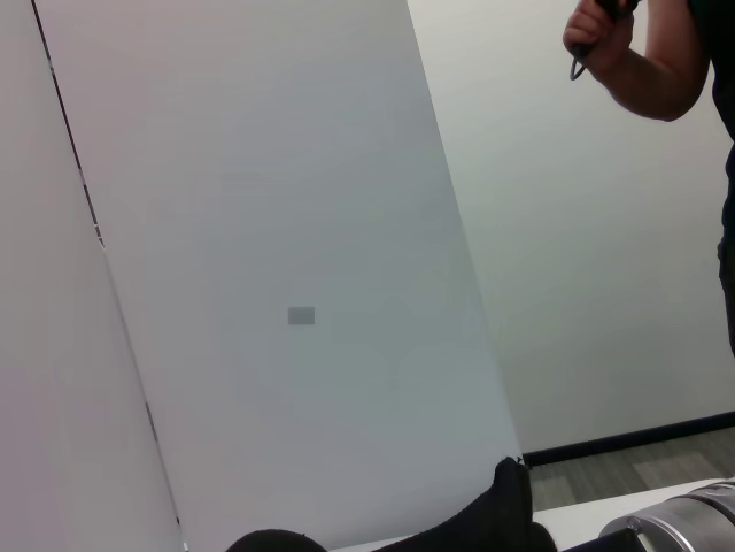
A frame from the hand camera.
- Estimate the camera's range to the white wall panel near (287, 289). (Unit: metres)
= 0.787
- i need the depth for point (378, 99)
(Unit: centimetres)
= 76.9
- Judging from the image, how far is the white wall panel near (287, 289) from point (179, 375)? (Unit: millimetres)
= 158
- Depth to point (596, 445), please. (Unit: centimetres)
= 205.4
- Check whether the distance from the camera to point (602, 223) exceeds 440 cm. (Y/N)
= N.
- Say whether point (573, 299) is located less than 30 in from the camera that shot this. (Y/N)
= N.
